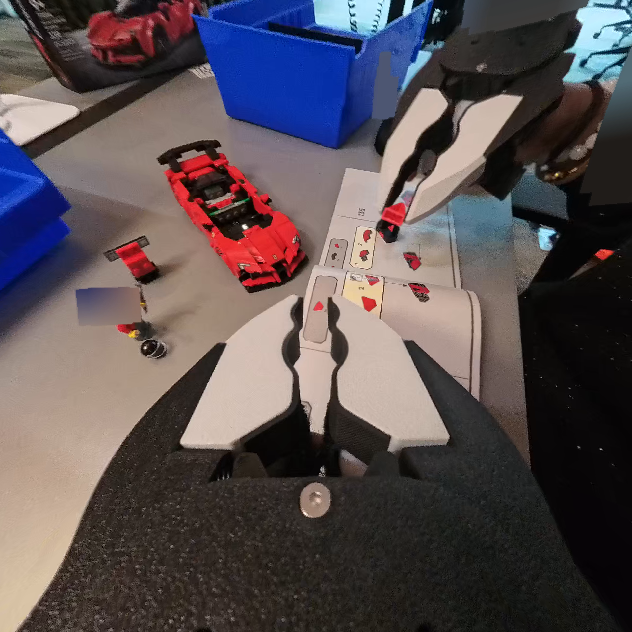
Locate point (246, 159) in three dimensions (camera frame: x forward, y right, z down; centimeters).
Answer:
(33.8, -8.9, -20.0)

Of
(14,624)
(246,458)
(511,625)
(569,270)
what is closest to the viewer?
(511,625)

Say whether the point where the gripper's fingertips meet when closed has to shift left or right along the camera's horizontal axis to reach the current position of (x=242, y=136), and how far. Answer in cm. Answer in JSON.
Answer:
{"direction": "left", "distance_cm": 10.1}

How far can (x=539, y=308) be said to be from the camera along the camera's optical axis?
23.2cm

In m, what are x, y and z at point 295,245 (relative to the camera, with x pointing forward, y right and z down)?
(0.228, -0.018, -0.061)

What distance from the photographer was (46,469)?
0.156 m

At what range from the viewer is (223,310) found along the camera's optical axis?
0.217m

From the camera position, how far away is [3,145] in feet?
0.620

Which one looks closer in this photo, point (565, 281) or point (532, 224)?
point (565, 281)

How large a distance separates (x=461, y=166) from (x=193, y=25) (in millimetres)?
606

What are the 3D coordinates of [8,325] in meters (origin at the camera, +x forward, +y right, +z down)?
(0.205, -0.238, 0.007)

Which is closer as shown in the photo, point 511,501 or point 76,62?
point 511,501

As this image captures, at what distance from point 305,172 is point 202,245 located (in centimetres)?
15.9

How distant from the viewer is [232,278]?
235 millimetres

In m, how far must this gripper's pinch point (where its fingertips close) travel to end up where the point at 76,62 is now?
0.596

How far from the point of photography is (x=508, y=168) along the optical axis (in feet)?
0.594

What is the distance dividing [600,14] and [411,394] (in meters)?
5.847

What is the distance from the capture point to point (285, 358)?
8.8 cm

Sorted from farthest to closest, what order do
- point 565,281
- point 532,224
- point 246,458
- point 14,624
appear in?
point 532,224
point 565,281
point 14,624
point 246,458

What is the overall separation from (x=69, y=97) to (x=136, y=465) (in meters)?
0.637

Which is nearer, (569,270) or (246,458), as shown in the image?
(246,458)

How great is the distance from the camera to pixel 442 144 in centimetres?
20.1

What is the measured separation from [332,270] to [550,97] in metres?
0.163

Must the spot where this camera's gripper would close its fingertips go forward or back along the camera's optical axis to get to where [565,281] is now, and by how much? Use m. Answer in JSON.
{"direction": "forward", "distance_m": 0.100}

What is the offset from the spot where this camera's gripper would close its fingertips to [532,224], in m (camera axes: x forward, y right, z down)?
(1.210, 1.105, -0.459)

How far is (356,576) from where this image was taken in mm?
41

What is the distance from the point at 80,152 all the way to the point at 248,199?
0.263 meters
